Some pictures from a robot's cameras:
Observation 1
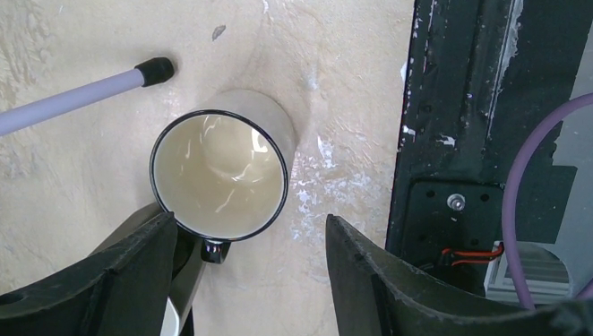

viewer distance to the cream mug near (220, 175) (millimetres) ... 329
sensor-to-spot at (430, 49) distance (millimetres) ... 276
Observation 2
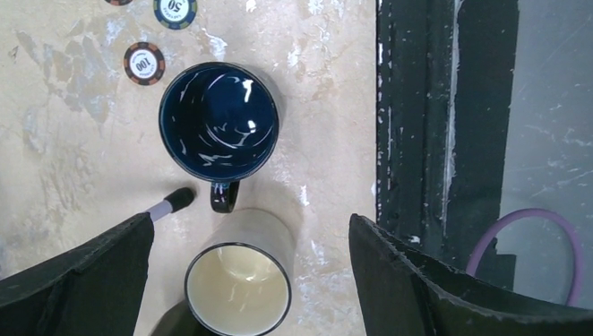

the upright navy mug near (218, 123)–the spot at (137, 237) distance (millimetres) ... 242
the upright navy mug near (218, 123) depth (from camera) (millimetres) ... 357
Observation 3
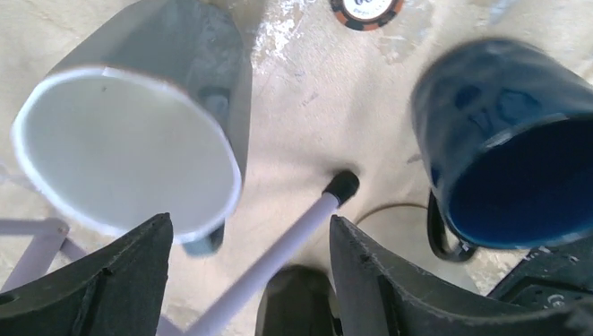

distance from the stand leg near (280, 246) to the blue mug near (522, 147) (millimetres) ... 160
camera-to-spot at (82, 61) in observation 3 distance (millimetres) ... 115
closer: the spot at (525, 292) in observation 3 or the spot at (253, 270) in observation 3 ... spot at (253, 270) in observation 3
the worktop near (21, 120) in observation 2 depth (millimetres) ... 371
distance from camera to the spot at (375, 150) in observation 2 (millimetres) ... 362
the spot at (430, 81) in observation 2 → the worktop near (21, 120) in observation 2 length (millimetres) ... 399
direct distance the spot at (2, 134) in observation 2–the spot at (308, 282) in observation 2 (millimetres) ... 353
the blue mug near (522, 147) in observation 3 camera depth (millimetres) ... 243
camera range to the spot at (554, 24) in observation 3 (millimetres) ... 219
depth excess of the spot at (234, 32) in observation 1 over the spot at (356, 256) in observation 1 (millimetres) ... 184
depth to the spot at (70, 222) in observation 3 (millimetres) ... 326
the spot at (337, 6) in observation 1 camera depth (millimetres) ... 272
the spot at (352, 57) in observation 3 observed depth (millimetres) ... 230
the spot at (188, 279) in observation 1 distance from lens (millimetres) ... 270
